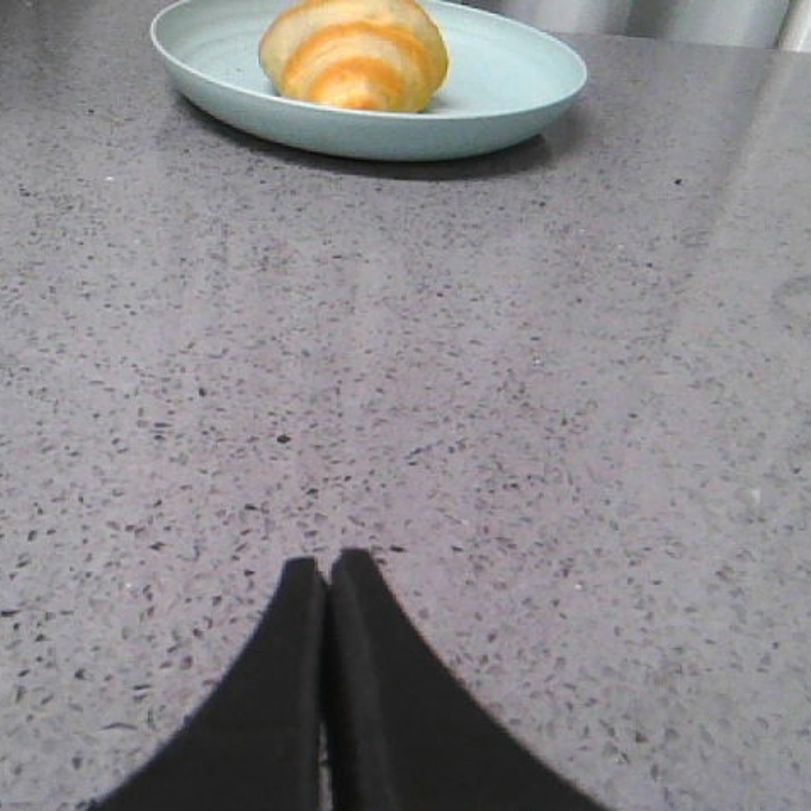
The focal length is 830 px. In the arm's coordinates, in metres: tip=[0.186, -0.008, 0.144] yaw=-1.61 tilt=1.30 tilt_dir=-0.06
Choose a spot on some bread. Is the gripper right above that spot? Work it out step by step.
Bread: pixel (368, 55)
Going straight down, the gripper lands at: (327, 774)
Gap right in the image ≈ 0.020 m
Gap up in the image ≈ 0.285 m
Image right, in the arm's axes = (cos(yaw), sin(yaw)) = (cos(-1.61), sin(-1.61)) = (-0.039, -0.999)
Image up, in the arm's axes = (-sin(yaw), cos(yaw)) = (0.999, -0.039)
Move = gap right · image right + gap up · image up = 0.020 · (-0.039, -0.999) + 0.285 · (0.999, -0.039) = (0.284, -0.031) m
Target = tip + move = (0.186, -0.008) + (0.284, -0.031) = (0.470, -0.039) m
Length of the move = √(0.284² + (-0.031)²) = 0.286 m
Lined up (within 0.02 m)? 0.286 ≥ 0.02, so no
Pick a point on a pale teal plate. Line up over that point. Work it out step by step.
Pale teal plate: pixel (516, 77)
Going straight down, the gripper lands at: (327, 774)
Gap right in the image ≈ 0.102 m
Gap up in the image ≈ 0.363 m
Image right, in the arm's axes = (cos(yaw), sin(yaw)) = (cos(-1.61), sin(-1.61)) = (-0.039, -0.999)
Image up, in the arm's axes = (-sin(yaw), cos(yaw)) = (0.999, -0.039)
Move = gap right · image right + gap up · image up = 0.102 · (-0.039, -0.999) + 0.363 · (0.999, -0.039) = (0.359, -0.116) m
Target = tip + move = (0.186, -0.008) + (0.359, -0.116) = (0.545, -0.124) m
Length of the move = √(0.359² + (-0.116)²) = 0.377 m
Lined up before the move (within 0.02 m)? 0.377 ≥ 0.02, so no
